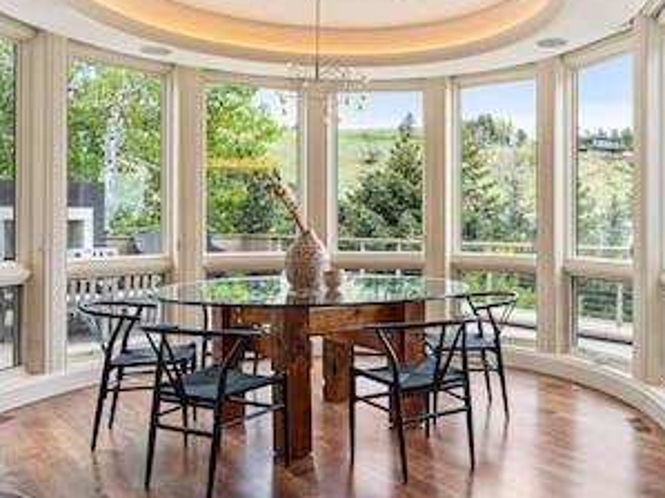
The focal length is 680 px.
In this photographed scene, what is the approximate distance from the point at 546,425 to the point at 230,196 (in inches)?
130

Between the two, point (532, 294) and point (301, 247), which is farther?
point (532, 294)

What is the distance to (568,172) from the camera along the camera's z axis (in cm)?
503

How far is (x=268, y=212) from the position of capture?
19.7 ft

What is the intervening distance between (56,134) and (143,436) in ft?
7.27

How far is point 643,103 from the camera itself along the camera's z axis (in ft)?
13.3

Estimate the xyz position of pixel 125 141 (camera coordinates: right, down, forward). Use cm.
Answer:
(-149, -80, 548)

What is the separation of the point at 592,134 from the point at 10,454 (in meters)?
4.12

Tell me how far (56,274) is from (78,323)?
473 millimetres

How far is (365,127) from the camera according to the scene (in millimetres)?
6050

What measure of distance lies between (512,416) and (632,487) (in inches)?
46.3

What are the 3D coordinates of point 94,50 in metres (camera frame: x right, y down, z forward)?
(-1.63, -1.40, 5.25)

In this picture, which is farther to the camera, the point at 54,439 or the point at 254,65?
the point at 254,65

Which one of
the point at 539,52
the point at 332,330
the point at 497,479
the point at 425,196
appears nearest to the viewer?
the point at 497,479

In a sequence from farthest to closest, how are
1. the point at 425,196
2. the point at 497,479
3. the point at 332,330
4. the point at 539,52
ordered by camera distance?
the point at 425,196, the point at 539,52, the point at 332,330, the point at 497,479

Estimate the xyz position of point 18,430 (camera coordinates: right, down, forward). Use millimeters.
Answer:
(-1696, 1015, 4108)

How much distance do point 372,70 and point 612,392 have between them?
122 inches

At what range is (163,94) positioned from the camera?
5675 mm

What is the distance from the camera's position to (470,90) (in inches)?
225

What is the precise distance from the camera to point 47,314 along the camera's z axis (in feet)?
16.1

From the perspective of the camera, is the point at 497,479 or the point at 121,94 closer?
the point at 497,479

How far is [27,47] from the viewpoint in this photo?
16.1ft

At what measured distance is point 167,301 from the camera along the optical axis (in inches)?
140
